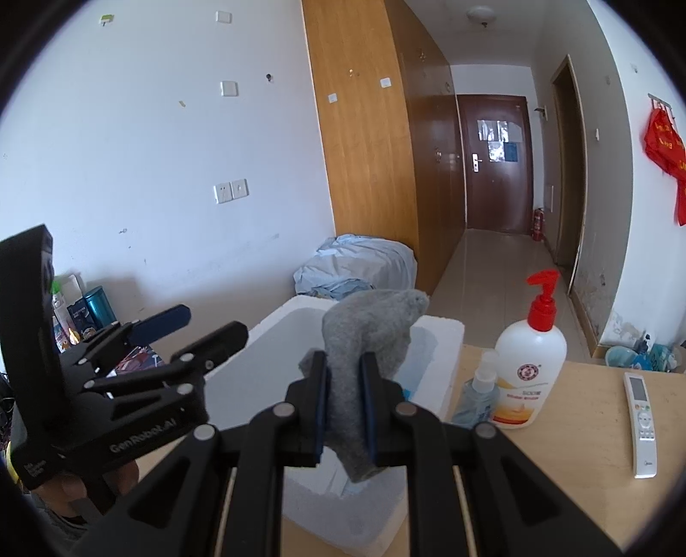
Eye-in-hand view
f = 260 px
- point column 435, row 172 range from camera (inches): 68.7
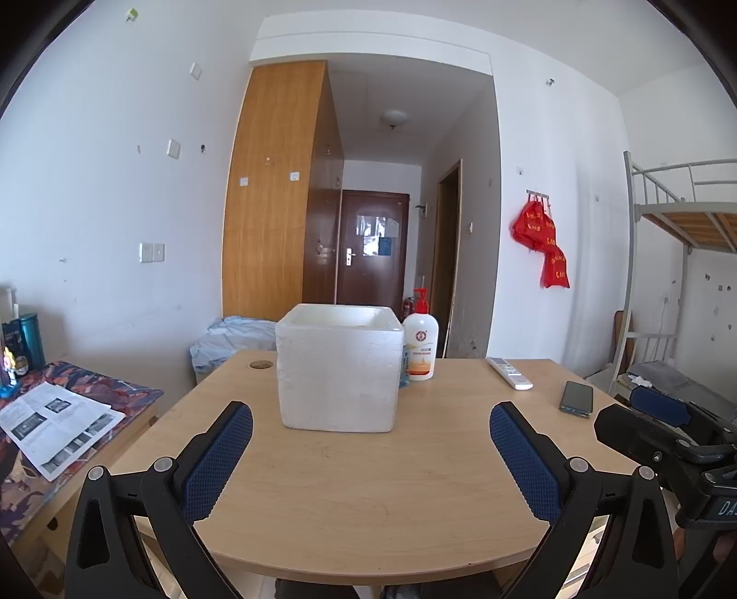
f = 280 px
- point column 197, row 311 range from camera (inches): 57.5
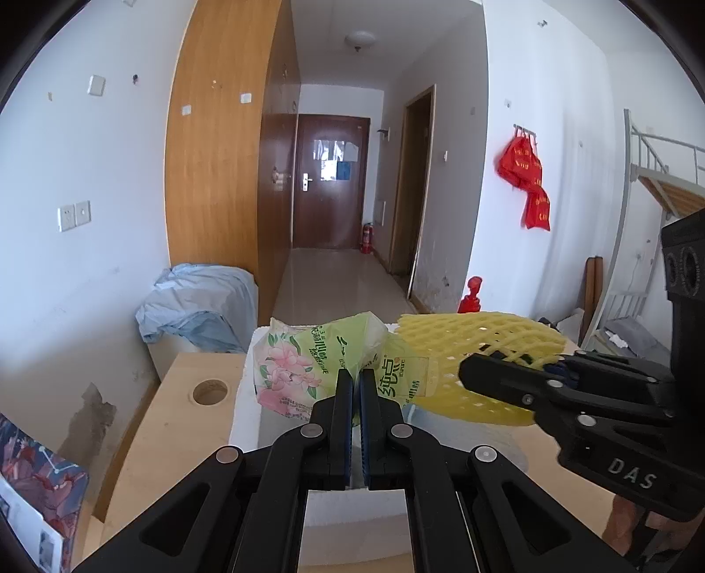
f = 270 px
- point column 131, row 202 range from camera (inches): 35.0
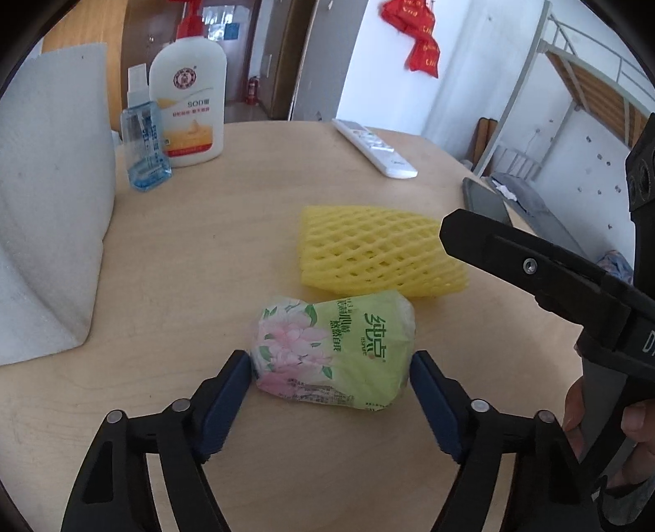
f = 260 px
- point column 205, row 214 range from camera (inches): 7.4
